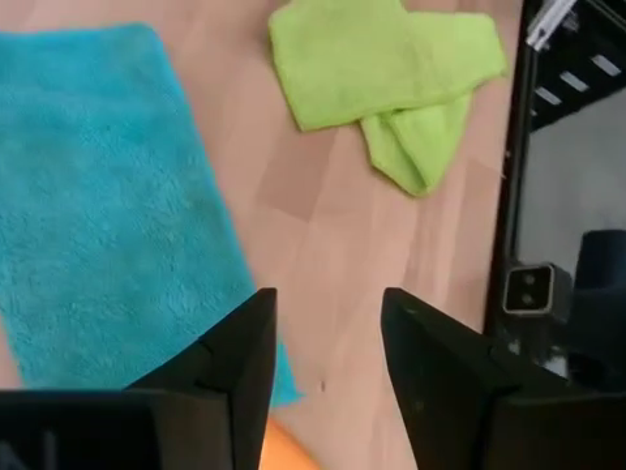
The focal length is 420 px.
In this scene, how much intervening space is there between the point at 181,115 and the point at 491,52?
0.35 meters

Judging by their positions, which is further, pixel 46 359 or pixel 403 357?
pixel 46 359

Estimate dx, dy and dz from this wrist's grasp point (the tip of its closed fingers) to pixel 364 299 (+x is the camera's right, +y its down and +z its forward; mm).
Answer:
(36, 31, 226)

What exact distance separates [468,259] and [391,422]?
163 mm

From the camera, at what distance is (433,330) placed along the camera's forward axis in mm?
81

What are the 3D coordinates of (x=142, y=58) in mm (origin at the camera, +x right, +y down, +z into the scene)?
(-123, -127, 298)

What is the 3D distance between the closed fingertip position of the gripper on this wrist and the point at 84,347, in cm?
19.6

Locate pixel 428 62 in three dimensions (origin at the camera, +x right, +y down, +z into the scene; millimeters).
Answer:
(108, -162, 402)

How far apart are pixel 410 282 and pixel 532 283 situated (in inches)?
4.18

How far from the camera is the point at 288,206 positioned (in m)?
0.33

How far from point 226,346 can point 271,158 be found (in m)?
0.27

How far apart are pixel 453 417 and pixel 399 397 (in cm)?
2.4

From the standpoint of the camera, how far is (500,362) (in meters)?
0.07

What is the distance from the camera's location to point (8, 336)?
22.8cm

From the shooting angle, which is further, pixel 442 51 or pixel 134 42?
pixel 442 51

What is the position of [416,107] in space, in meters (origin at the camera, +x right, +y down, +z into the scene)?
(0.094, -0.115, 0.388)

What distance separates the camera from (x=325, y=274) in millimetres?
325

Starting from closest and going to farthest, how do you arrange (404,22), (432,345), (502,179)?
(432,345), (404,22), (502,179)

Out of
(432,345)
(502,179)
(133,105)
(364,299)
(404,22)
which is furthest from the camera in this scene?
(502,179)

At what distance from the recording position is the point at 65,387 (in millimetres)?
233

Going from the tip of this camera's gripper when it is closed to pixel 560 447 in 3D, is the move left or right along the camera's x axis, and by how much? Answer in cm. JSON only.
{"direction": "right", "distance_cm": 2.2}

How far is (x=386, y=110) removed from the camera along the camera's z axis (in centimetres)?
37.2

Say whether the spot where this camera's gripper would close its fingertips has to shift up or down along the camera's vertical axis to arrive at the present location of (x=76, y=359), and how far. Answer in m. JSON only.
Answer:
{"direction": "down", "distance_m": 0.053}

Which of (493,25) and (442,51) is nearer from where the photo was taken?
(442,51)

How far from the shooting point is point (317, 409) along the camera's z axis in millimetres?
299

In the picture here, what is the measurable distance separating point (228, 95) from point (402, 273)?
200mm

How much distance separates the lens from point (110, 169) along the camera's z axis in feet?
0.89
